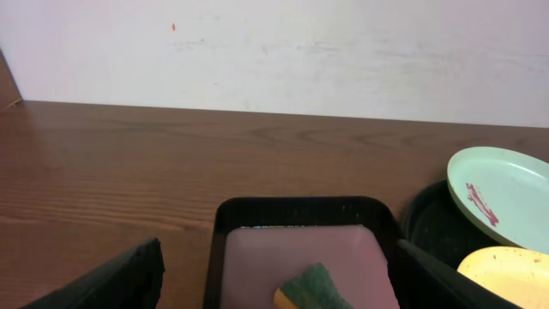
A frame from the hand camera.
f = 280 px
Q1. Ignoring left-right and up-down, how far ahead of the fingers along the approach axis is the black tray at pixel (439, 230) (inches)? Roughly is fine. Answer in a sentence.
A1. The remaining forward travel before the fingers are even with the black tray at pixel (439, 230) is 7 in.

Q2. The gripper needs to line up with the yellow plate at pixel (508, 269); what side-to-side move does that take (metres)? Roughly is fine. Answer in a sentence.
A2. The lateral move that lines the hand up with the yellow plate at pixel (508, 269) is 0.24 m right.

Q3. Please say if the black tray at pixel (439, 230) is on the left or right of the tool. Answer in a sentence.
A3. In the photo, the black tray at pixel (439, 230) is found to the right of the gripper.

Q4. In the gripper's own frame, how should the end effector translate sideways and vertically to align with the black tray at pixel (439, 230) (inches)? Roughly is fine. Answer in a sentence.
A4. The alignment correction needed for the black tray at pixel (439, 230) in the tool frame is 8 in right and 6 in down.

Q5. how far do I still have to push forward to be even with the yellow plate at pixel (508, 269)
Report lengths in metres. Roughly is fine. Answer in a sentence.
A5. The approach-axis offset between the TCP and the yellow plate at pixel (508, 269) is 0.13 m.

